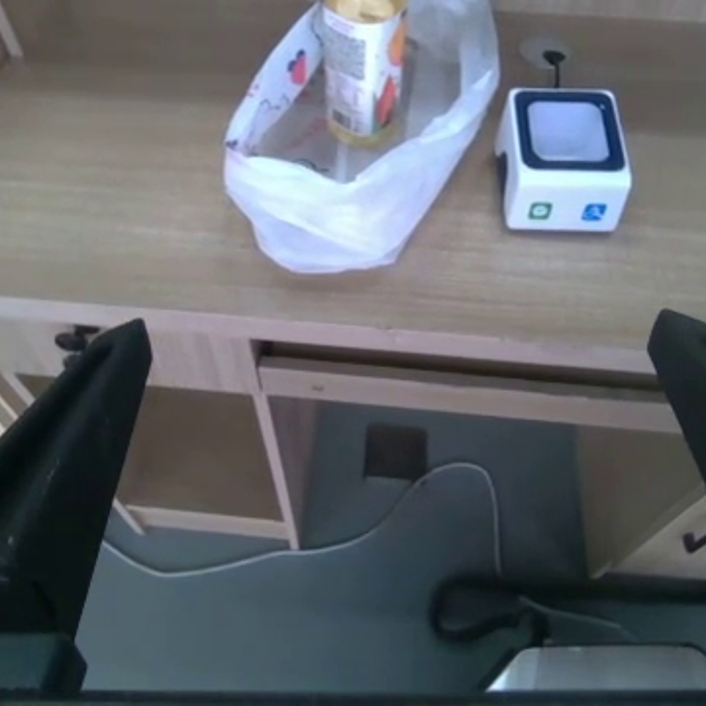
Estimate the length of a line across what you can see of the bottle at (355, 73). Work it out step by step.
True span ≈ 6.9 cm
Edge pixels: (326, 73), (403, 73)
Span in pixels = 403 - 326 = 77 px
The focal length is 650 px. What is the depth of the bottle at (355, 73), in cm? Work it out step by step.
Distance = focal length · true span / span in pixels = 650 · 6.9 / 77 = 58.2 cm
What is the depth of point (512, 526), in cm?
116.0
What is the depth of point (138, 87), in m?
0.687
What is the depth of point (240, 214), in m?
0.581
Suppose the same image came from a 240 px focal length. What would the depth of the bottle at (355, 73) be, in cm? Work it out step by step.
Distance = focal length · true span / span in pixels = 240 · 6.9 / 77 = 21.5 cm
